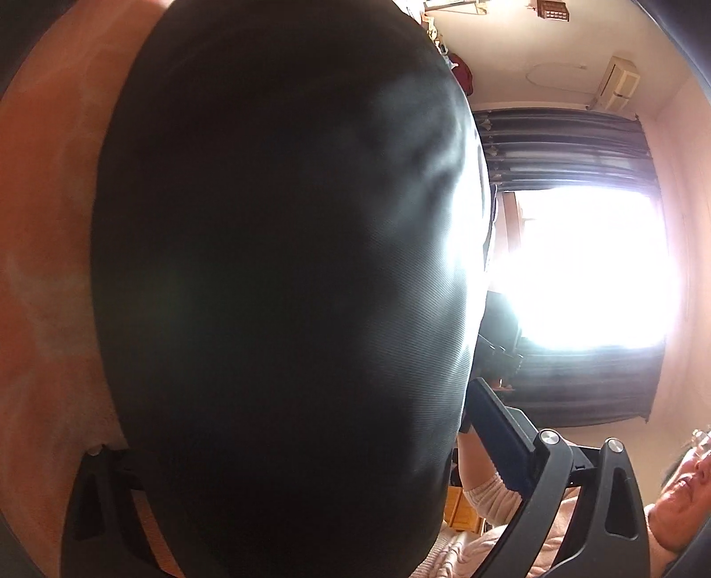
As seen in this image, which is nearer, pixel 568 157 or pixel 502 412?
pixel 502 412

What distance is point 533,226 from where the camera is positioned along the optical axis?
2.050 metres

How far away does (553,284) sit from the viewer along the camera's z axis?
6.902 feet

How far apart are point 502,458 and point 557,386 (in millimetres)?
3345

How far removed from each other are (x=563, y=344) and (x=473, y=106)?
8.305 ft

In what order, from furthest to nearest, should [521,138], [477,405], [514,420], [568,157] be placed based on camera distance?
[521,138] > [568,157] > [477,405] > [514,420]

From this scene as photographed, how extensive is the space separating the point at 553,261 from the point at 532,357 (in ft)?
3.591

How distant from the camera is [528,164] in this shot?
1.823m

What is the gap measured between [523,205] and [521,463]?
8.693 feet

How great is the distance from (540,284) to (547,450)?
8.959ft

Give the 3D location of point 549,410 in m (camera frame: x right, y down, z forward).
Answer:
(2.306, 1.277, 2.450)

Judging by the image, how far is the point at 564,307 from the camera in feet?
6.885

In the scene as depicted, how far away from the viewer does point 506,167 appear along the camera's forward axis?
1.952 meters

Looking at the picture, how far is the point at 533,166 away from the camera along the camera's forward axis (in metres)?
1.795

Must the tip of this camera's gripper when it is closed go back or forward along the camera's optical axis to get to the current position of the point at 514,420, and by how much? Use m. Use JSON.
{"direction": "back", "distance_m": 0.055}

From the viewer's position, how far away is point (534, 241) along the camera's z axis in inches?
81.98

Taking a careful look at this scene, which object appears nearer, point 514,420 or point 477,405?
point 514,420

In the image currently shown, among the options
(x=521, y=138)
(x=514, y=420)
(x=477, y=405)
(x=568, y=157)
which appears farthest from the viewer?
(x=521, y=138)

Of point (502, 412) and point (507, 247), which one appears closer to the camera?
point (502, 412)

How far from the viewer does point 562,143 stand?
1.568 m

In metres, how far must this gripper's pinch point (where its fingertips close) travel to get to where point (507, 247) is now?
2.471

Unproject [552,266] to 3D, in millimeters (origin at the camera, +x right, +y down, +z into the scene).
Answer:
(1849, -337, 2062)

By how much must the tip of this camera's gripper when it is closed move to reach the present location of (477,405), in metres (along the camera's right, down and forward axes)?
(0.049, 0.006, -0.035)

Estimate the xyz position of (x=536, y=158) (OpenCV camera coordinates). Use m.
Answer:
(1.596, -1.277, 1.763)

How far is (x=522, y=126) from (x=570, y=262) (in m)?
1.338

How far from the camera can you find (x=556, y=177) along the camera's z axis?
5.563 feet
